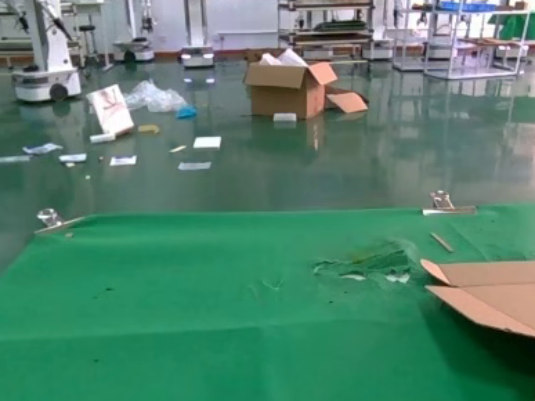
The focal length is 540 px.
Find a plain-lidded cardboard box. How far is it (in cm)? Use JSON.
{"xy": [281, 89], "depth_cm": 391.5}
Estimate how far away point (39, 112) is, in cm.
435.5
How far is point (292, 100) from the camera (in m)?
3.936
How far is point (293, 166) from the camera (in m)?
3.215
